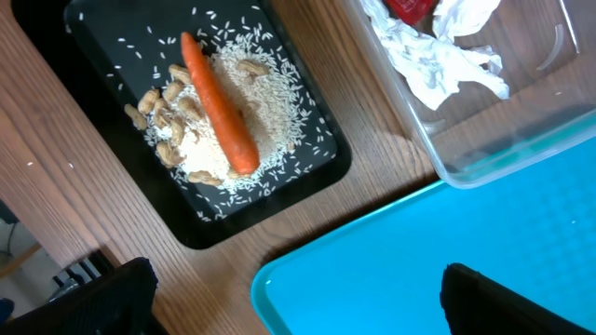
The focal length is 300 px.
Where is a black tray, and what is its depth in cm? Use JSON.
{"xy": [81, 49], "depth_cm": 28.1}
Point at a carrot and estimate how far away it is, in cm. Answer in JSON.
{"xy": [235, 139], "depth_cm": 26.4}
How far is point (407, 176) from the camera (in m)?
0.30
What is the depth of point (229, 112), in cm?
26.7
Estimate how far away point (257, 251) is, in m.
0.34
